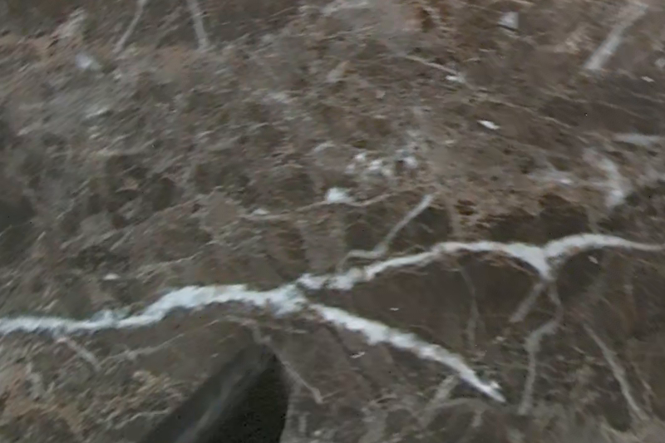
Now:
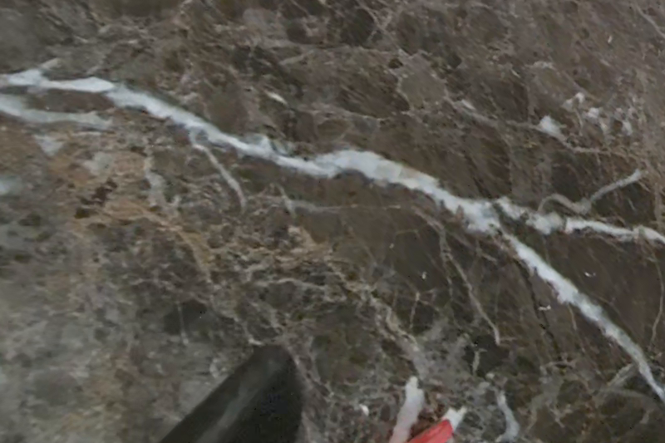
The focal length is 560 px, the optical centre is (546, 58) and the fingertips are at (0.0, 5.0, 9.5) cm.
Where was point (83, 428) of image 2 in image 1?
out of view
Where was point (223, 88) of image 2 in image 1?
[72, 288]
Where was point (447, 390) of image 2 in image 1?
out of view
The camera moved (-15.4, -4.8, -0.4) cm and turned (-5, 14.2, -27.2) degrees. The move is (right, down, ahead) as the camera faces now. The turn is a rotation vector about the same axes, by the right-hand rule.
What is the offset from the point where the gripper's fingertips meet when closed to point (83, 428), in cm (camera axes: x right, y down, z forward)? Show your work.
In image 1: out of view, so can't triangulate
Estimated depth ≈ 14.3 cm
Right of the camera ≈ -11.9 cm
Down from the camera ≈ 8.9 cm
From the fingertips = (right, down, depth) - fingertips = (-11.9, 8.9, 14.3) - (0.0, 5.0, 9.5) = (-11.9, 3.9, 4.8) cm
Is that point where the fingertips would close? no
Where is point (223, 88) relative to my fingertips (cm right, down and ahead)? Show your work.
In image 1: (72, 288)
Lens distortion: small
Corrected for the turn = (72, 288) rotated by (5, -14.2, 27.2) degrees = (-289, -52)
Shift in x = -289 - 223 = -512 px
Pixels from centre = -289 - 546 = -835 px
Depth = (focal length · move right - pixels from centre · move ahead) / shift = (560 · (-15.4) - (-835) · (-0.4)) / (-512) = (-8624 - 334) / (-512) = -8958 / (-512) = 17.5 cm
Right of the camera = (x - centre x) · depth / focal length = (223 - 546) · 17.5 / 560 = -10.1 cm
Down from the camera = (y - centre y) · depth / focal length = (88 - 58) · 17.5 / 560 = 0.9 cm
From the fingertips = (right, down, depth) - fingertips = (-10.1, 0.9, 17.5) - (0.0, 5.0, 9.5) = (-10.1, -4.1, 8.0) cm
Is that point where the fingertips would close? no
